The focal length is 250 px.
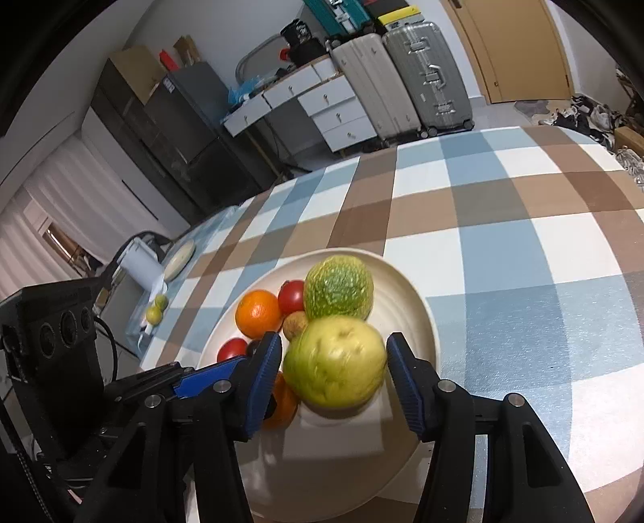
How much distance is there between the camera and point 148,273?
876 mm

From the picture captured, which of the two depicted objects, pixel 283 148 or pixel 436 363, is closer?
pixel 436 363

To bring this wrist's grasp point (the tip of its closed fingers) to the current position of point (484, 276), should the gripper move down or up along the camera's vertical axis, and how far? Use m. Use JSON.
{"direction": "up", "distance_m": 0.038}

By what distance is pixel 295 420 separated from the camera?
0.144 m

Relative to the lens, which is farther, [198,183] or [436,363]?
[198,183]

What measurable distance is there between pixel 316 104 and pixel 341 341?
5.382ft

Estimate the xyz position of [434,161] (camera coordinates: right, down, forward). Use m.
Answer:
(0.124, -0.143, 0.260)

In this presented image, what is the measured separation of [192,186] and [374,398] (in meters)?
2.682

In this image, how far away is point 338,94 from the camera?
1.204m

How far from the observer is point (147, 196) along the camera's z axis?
7.659 ft

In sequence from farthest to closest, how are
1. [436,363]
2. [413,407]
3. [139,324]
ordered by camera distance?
[139,324], [436,363], [413,407]

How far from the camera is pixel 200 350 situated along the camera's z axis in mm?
254

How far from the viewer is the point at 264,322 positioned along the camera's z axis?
185mm

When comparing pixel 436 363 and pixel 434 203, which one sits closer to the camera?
pixel 436 363

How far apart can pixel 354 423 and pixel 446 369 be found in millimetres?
61

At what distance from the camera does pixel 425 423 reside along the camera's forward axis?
62 millimetres

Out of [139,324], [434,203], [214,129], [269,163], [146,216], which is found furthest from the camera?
[146,216]

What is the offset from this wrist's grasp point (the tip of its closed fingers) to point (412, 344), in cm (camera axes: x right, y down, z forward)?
(4.5, 0.2, 0.6)

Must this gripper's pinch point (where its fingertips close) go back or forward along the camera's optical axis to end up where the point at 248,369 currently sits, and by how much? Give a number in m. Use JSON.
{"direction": "back", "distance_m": 0.043}

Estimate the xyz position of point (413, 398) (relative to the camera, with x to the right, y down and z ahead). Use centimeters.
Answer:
(2.7, 4.0, 7.3)

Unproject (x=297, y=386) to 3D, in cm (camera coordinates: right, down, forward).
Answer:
(-1.7, 5.1, 10.9)

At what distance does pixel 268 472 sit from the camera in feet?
0.400

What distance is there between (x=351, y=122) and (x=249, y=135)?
87.7 cm

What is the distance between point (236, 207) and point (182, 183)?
1801 millimetres

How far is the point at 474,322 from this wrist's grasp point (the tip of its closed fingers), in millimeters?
85

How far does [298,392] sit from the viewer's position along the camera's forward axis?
0.110m

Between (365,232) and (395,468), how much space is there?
20.1 centimetres
